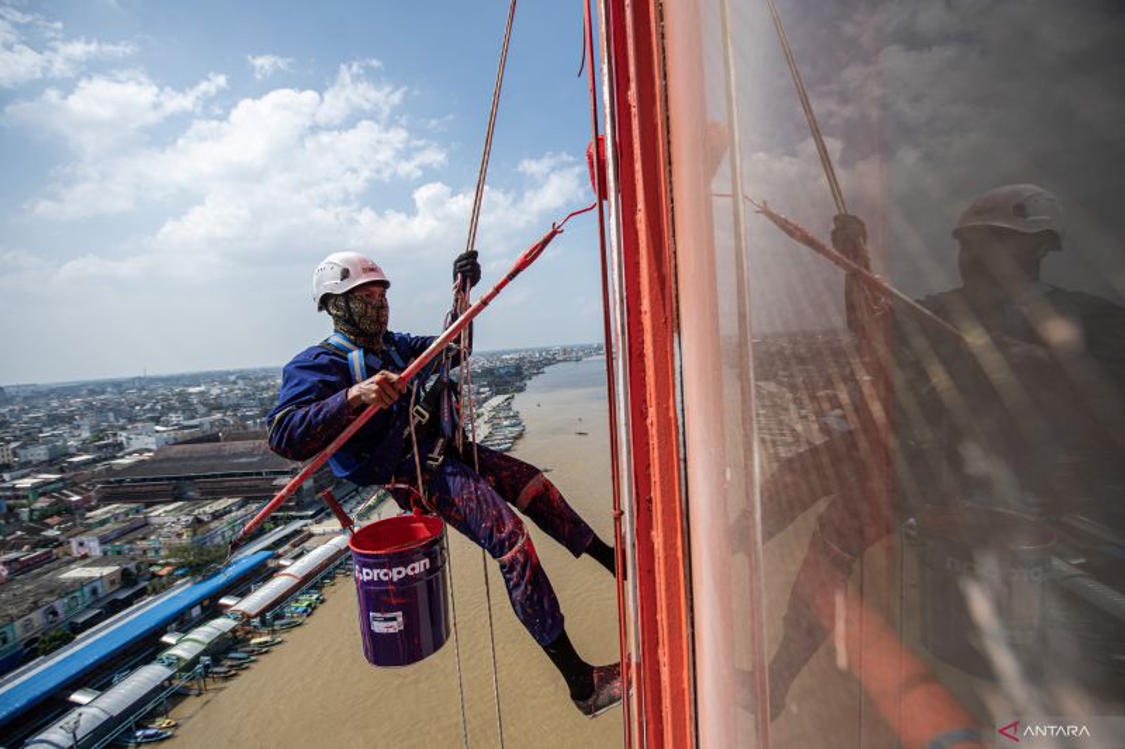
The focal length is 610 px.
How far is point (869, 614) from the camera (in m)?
0.723
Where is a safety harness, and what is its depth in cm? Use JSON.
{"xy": [422, 402], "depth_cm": 183.8}
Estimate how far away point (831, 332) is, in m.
0.703
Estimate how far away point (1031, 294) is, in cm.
59.7
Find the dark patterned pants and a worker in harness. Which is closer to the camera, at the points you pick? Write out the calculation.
Dark patterned pants: pixel (505, 526), depth: about 163.8 cm
Worker in harness: pixel (436, 454), depth: about 181.3 cm
Comparison: 163.8 < 181.3
Closer: dark patterned pants
